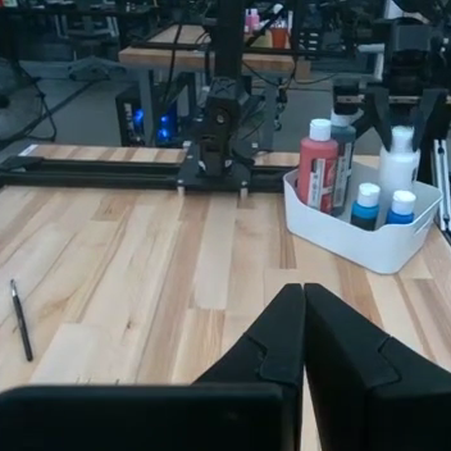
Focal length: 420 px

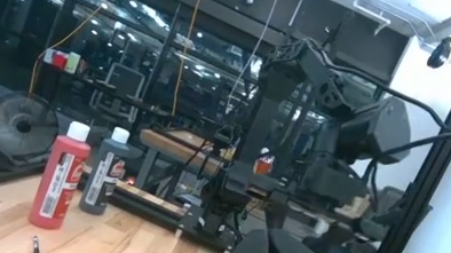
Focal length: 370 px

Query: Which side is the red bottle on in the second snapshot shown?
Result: Left
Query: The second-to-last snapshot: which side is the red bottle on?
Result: Right
